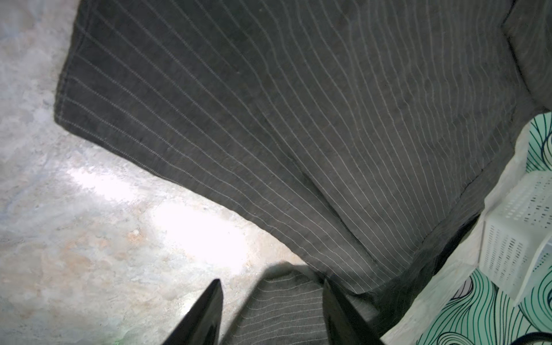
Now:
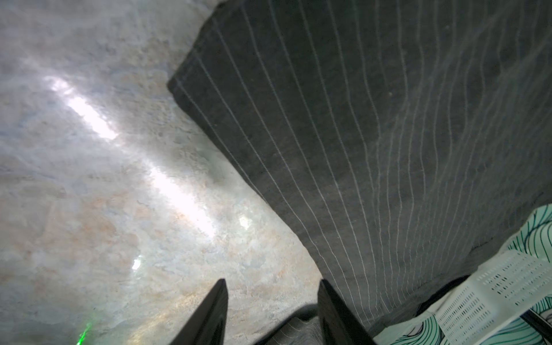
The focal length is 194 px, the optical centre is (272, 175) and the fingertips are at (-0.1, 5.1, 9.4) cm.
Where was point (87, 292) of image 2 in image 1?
[90, 312]
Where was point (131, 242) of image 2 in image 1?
[105, 267]
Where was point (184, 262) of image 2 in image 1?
[154, 272]
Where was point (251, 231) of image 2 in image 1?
[198, 234]
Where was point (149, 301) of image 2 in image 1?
[141, 310]
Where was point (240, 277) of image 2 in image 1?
[210, 274]
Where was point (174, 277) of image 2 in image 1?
[152, 286]
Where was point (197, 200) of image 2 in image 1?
[140, 223]
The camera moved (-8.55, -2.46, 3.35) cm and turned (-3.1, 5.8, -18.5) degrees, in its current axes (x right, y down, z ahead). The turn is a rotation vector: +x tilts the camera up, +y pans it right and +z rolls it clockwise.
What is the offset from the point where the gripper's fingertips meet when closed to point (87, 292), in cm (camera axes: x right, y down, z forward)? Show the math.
Same point in image 1: (90, 312)
Lens distortion: small
Without the rotation = (90, 312) rotated by (3.1, -5.8, 18.5) degrees = (18, 239)
Parallax in x = 18 - 87 = -69 px
Pixels from centre = 18 - 272 = -254 px
Depth = (focal length × move right - pixels from centre × move ahead) / parallax = (194 × (-8.55) - (-254) × 3.35) / (-69) = (-1658.7 - (-850.9)) / (-69) = -807.8 / (-69) = 11.7 cm
Right of the camera ≈ -11.2 cm
Down from the camera ≈ 6.6 cm
Offset = (right, down, depth) - fingertips = (-11.2, 6.6, 11.7) - (-0.1, 5.1, 9.4) = (-11.1, 1.5, 2.3) cm
Between the fingers? no
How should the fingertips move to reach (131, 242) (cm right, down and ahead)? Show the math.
Same point in image 1: (105, 267)
Lens distortion: small
Without the rotation = (105, 267) rotated by (3.1, -5.8, 18.5) degrees = (49, 198)
Parallax in x = 49 - 131 = -82 px
Pixels from centre = 49 - 272 = -223 px
Depth = (focal length × move right - pixels from centre × move ahead) / parallax = (194 × (-8.55) - (-223) × 3.35) / (-82) = (-1658.7 - (-747.05)) / (-82) = -911.65 / (-82) = 11.1 cm
Right of the camera ≈ -8.1 cm
Down from the camera ≈ 3.6 cm
Offset = (right, down, depth) - fingertips = (-8.1, 3.6, 11.1) - (-0.1, 5.1, 9.4) = (-8.0, -1.5, 1.7) cm
Between the fingers? no
